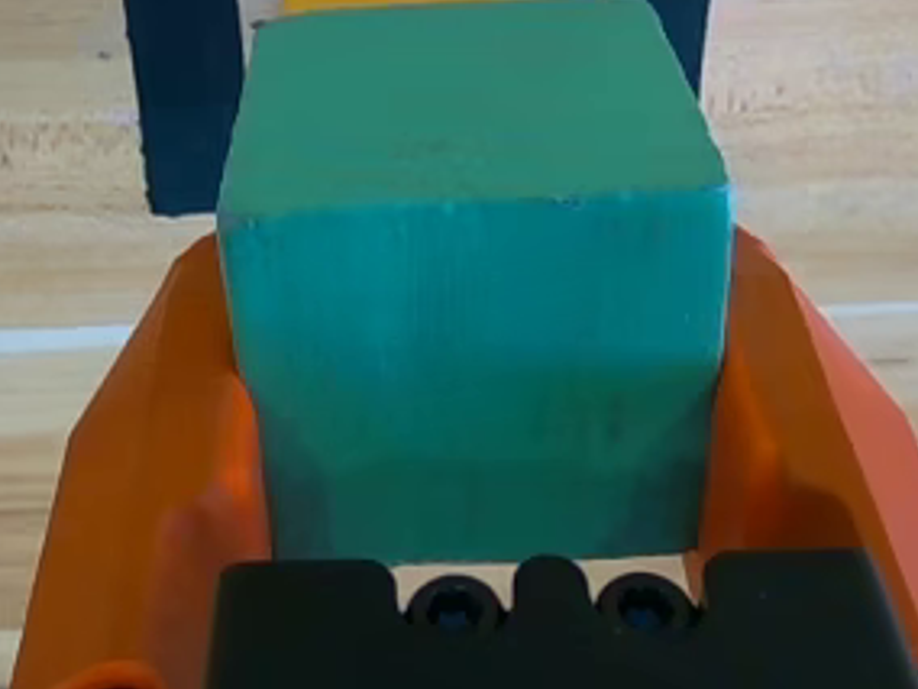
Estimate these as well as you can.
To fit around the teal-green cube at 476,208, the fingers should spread 4.2 cm.
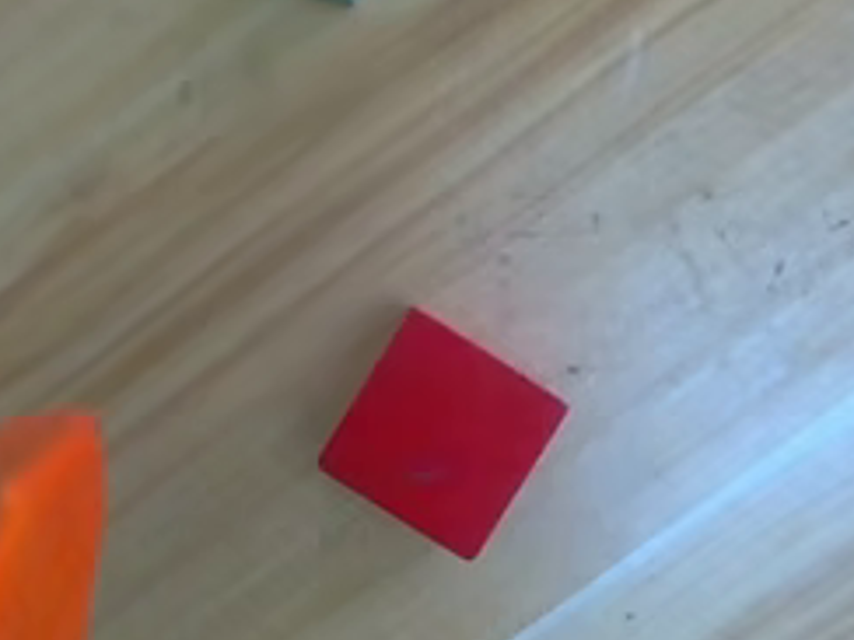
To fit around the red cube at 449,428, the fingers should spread 3.8 cm.
